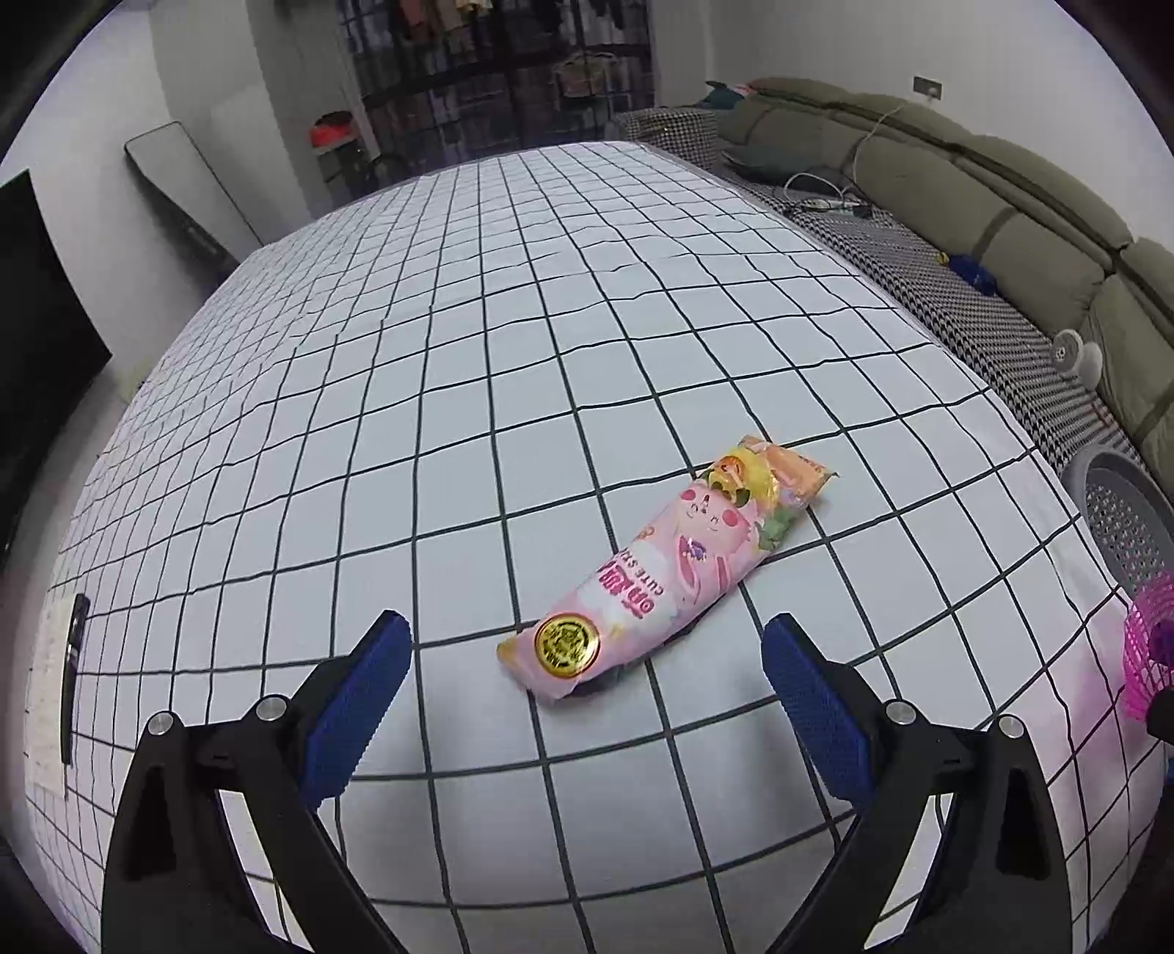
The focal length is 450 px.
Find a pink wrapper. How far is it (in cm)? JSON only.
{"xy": [668, 580], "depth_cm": 13.2}
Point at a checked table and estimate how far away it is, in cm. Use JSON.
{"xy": [512, 331], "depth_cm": 25.7}
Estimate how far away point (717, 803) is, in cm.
10.5
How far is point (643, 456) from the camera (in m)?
0.186
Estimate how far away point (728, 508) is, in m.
0.146
